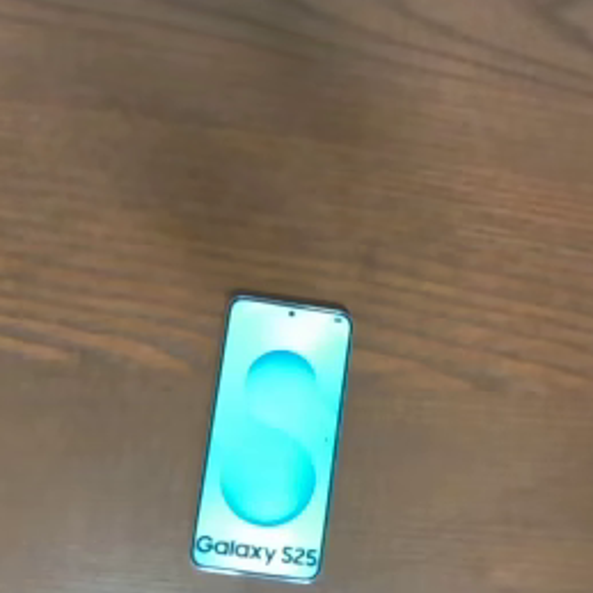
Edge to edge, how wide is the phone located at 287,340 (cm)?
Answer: The phone located at 287,340: about 6.6 cm.
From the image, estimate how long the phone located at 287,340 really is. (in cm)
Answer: About 14.5 cm.
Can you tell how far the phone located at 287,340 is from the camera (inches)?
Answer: The depth is 16.0 in.
